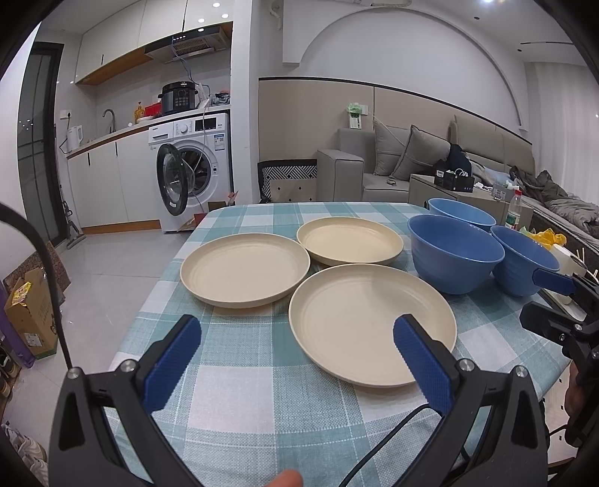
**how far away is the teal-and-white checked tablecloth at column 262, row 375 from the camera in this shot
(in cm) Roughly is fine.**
20

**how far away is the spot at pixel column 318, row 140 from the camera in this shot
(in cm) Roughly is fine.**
188

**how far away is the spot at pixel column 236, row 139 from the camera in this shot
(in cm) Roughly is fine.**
137

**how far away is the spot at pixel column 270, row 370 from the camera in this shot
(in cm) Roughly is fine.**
20

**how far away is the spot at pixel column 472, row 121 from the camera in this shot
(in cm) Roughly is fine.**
164

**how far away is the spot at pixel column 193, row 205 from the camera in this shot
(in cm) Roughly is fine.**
151

